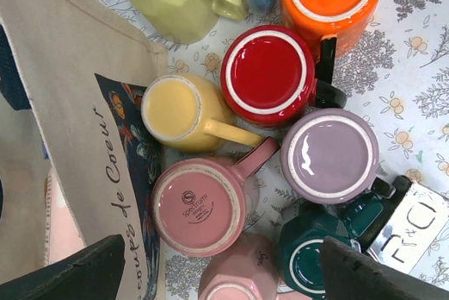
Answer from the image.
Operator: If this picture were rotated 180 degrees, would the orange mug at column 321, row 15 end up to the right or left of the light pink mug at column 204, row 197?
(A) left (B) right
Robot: (A) left
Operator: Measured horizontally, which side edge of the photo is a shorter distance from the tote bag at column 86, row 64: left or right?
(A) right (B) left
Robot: (B) left
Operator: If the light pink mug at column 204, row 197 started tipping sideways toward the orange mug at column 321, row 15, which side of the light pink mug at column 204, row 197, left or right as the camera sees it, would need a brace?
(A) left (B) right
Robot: (B) right
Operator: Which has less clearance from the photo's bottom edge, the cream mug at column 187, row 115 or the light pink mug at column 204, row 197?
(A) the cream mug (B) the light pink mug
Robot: (B) the light pink mug
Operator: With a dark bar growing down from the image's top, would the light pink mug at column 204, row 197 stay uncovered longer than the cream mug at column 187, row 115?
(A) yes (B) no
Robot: (A) yes
